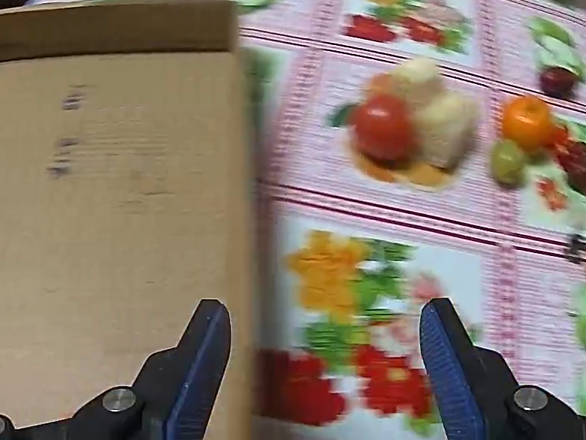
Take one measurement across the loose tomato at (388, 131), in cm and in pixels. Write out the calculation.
Real span: about 3.3 cm
Opposite edges: (352, 137), (415, 127)
Span in the image = sqrt((415 - 352)^2 + (137 - 127)^2) = 64 px
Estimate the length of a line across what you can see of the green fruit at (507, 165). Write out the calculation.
Real span: about 2.6 cm
Opposite edges: (503, 187), (512, 141)
Span in the image = sqrt((512 - 503)^2 + (187 - 141)^2) = 47 px
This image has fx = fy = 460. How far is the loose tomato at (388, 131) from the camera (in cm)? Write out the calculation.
Distance from the camera = focal length * real span / span in the image = 460 * 3.3 / 64 = 23.7 cm
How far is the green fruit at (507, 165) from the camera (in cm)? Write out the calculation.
Distance from the camera = focal length * real span / span in the image = 460 * 2.6 / 47 = 25.4 cm
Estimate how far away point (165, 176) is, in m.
0.22
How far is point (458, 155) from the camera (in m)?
0.25
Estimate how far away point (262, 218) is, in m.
0.22
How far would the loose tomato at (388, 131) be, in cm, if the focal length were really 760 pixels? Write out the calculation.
Distance from the camera = focal length * real span / span in the image = 760 * 3.3 / 64 = 39.2 cm
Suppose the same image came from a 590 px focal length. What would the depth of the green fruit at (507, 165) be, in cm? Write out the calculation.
Distance from the camera = focal length * real span / span in the image = 590 * 2.6 / 47 = 32.6 cm
